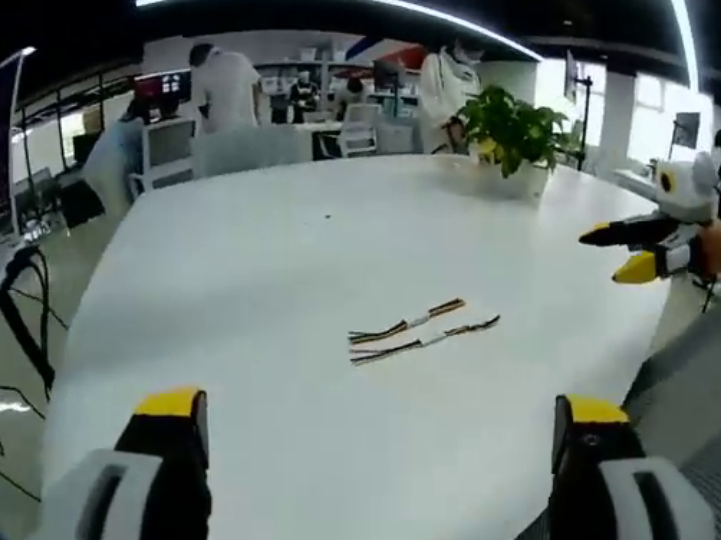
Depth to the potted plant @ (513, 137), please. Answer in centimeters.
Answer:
Maybe 69.2 cm.
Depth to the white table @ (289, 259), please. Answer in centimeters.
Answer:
Maybe 47.3 cm.
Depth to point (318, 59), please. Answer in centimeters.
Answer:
Maybe 475.0 cm.
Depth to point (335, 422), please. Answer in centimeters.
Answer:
Maybe 23.3 cm.
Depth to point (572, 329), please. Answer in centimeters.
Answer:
Maybe 31.8 cm.
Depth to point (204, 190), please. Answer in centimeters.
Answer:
Maybe 84.8 cm.
